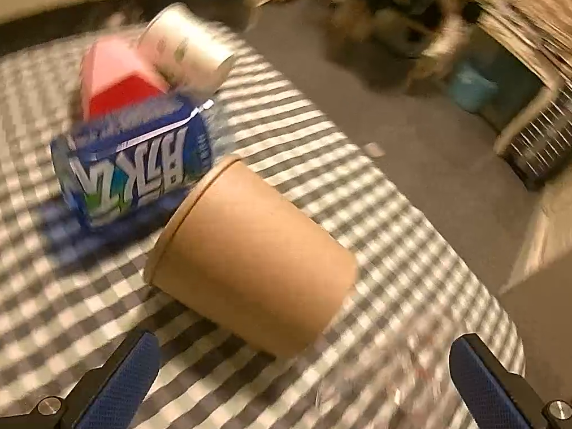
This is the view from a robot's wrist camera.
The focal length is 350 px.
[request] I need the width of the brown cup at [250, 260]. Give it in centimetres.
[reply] 8.6
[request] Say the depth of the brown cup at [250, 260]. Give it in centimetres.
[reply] 15.1
